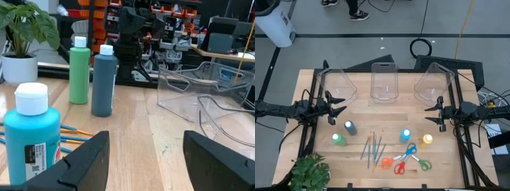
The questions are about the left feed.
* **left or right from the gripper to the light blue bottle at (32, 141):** left
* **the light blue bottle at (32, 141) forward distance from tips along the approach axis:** 2.9 inches
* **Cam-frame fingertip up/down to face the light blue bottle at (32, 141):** down
